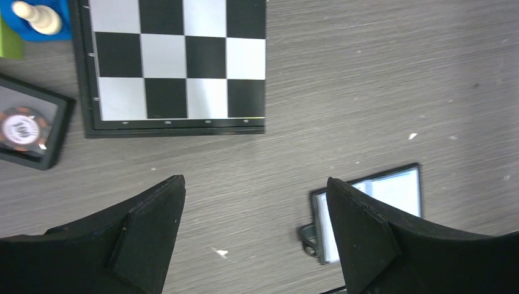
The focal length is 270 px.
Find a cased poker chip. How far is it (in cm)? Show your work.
Pixel: (24, 124)
Edge pixels: (24, 106), (24, 151)
Size in the image = 151 - 106 = 45 px
Physical size: about 4.1 cm
Depth = focal length * physical size / size in the image = 270 * 4.1 / 45 = 24.6 cm
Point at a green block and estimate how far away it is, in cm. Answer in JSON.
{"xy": [11, 37], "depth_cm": 22.2}
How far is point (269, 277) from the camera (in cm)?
33.6
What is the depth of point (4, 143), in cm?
23.8
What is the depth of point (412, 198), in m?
0.347
